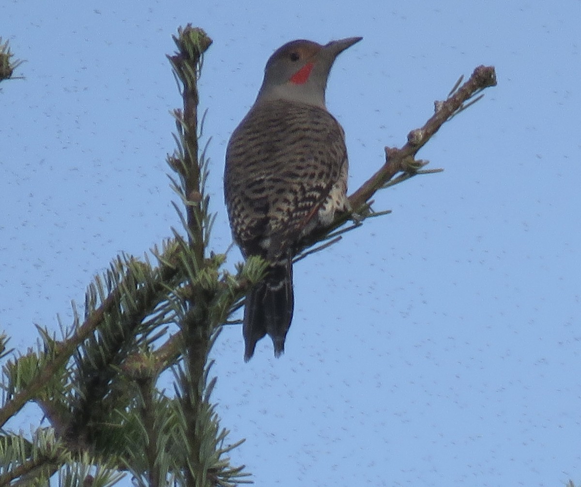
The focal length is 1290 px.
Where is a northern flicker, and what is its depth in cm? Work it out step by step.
Pixel: (284, 176)
Endpoints: (247, 360), (305, 42)
Span in pixels = √((305 − 247)² + (360 − 42)²) = 323 px
Real span ≈ 27.0 cm
Distance from the camera = focal length × real span ÷ span in pixels = 1290 × 27.0 ÷ 323 = 107.8 cm
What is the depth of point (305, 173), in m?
1.06
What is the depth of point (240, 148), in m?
1.13
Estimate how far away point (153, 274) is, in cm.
67.8
